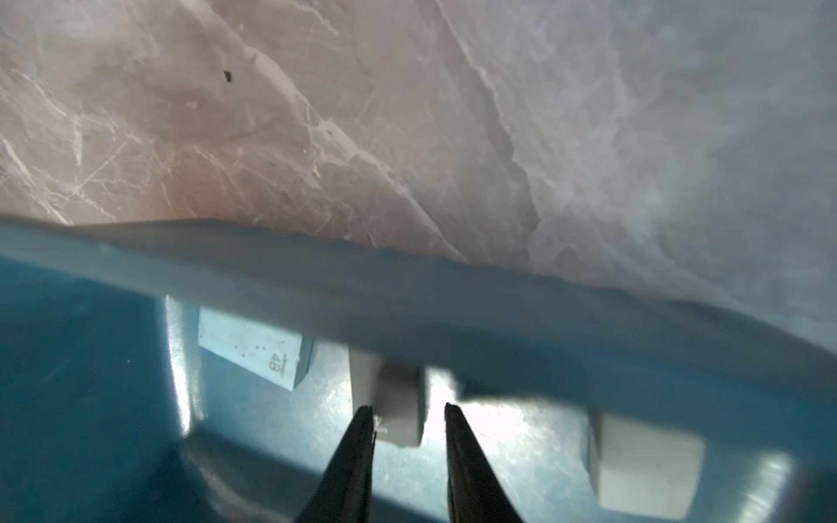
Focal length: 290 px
Which way do you tap the grey eraser near [398, 402], right or left in this view, to open the gap between it and the light blue eraser near [254, 349]? Format: JSON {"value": "right"}
Suppose a pointer is wrongly resting on the grey eraser near [398, 402] instead of the light blue eraser near [254, 349]. To fix it, should it slide right or left in the picture? Format: JSON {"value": "left"}
